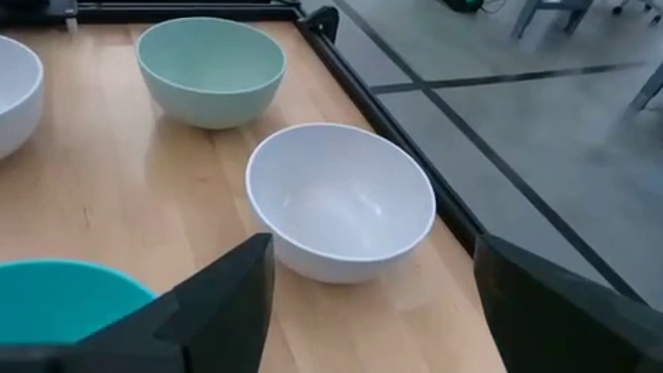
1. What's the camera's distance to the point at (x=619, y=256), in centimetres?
I'd estimate 174.0 cm.
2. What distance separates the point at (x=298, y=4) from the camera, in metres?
The point at (x=298, y=4) sits about 0.690 m away.
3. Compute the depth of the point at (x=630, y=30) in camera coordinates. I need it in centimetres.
It's roughly 364.2 cm from the lens.
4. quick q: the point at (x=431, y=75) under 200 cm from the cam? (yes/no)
No
